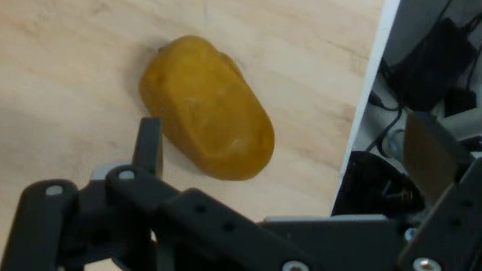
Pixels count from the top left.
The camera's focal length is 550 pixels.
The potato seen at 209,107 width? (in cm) 5.6
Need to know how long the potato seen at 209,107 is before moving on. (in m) 0.090
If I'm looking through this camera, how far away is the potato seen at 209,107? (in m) 0.305
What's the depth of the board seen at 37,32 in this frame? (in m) 0.343
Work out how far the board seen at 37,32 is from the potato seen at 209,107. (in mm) 121
